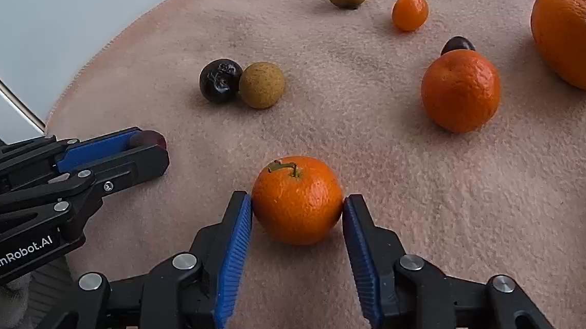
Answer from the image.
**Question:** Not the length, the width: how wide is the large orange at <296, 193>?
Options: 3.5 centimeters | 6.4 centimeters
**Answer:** 3.5 centimeters

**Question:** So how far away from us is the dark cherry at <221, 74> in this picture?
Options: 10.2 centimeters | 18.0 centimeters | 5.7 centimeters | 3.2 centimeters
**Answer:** 18.0 centimeters

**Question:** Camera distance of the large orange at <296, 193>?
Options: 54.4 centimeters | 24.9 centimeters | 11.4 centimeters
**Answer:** 11.4 centimeters

